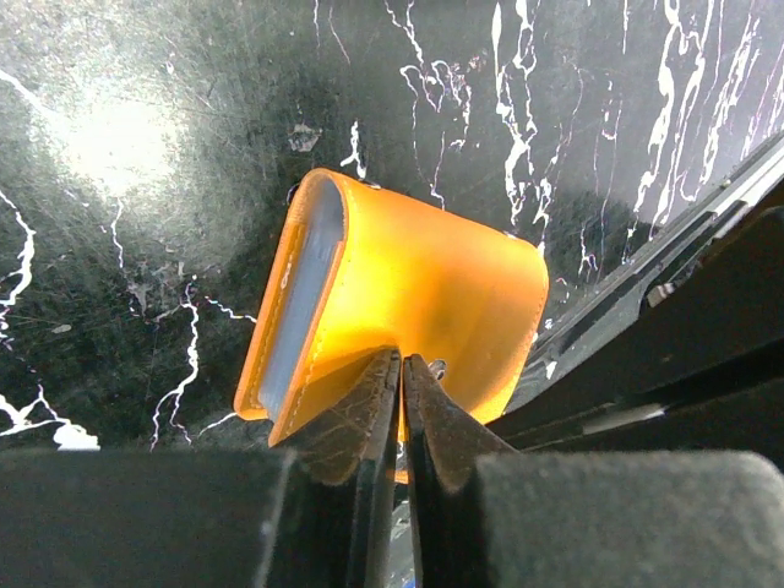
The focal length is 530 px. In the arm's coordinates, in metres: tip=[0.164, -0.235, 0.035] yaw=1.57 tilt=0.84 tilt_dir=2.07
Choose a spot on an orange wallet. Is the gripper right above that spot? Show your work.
Orange wallet: pixel (398, 276)
Spot straight below the gripper: (334, 323)
Gap right in the image ≈ 0.003 m
Gap up in the image ≈ 0.026 m
Image right, in the arm's axes = (cos(yaw), sin(yaw)) = (cos(1.57), sin(1.57)) = (0.001, 1.000)
Image up, in the arm's axes = (-sin(yaw), cos(yaw)) = (-1.000, 0.001)
Move = gap right × image right + gap up × image up = 0.003 × (0.001, 1.000) + 0.026 × (-1.000, 0.001) = (-0.026, 0.003) m
New position = tip + move = (0.164, -0.235) + (-0.026, 0.003) = (0.138, -0.232) m
Length of the move = √((-0.026)² + 0.003²) = 0.026 m
Lined up (within 0.02 m)? 0.026 ≥ 0.02, so no
